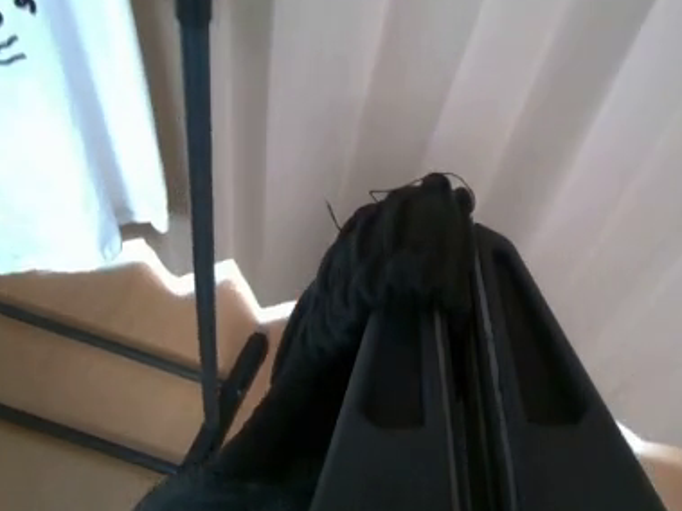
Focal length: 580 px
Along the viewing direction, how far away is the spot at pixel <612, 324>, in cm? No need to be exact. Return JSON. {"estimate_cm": 93}
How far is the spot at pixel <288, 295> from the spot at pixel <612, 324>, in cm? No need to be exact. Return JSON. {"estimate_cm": 57}
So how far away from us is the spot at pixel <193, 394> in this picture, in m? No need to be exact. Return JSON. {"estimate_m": 1.06}
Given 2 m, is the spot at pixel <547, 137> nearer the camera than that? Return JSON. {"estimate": true}
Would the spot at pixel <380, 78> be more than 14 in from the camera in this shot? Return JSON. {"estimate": true}
